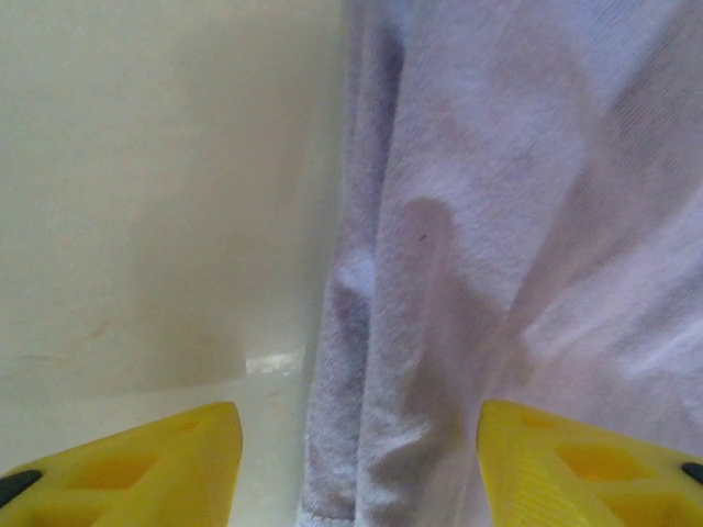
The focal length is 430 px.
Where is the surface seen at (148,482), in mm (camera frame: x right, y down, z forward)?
(-29, 32, 62)

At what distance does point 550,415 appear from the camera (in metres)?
0.081

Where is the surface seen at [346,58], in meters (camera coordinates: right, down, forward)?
(-0.001, -0.039, 0.081)

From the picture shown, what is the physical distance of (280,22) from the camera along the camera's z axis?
7.7 cm

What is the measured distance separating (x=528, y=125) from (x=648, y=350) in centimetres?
6.4

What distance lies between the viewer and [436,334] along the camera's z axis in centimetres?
8.4

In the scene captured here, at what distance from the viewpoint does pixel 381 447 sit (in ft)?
0.295

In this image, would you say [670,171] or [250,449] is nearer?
[670,171]

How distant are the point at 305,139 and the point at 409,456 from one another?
0.069m

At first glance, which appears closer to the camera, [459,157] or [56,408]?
[459,157]

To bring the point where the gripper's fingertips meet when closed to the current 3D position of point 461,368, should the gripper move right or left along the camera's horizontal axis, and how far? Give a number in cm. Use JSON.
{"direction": "right", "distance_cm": 2.1}

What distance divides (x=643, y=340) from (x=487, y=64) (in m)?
0.073

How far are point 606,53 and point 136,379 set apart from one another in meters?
0.119

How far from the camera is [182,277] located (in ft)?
0.296

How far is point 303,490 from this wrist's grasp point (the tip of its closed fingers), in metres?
0.031

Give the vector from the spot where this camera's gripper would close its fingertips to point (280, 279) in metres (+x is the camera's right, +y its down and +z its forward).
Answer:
(-0.017, -0.031, 0.001)

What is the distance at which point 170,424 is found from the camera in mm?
80

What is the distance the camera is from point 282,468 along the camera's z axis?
0.113m

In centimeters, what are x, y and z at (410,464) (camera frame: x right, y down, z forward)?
(1.2, 4.3, 9.2)

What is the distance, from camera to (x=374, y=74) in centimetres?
7.9

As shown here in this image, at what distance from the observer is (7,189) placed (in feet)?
0.257

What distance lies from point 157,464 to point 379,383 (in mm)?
41

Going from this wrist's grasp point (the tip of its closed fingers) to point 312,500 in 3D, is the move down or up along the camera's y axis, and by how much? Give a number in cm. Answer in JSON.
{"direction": "down", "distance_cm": 2.5}

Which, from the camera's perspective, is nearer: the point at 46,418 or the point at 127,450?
the point at 127,450

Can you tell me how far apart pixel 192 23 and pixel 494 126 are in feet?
0.183
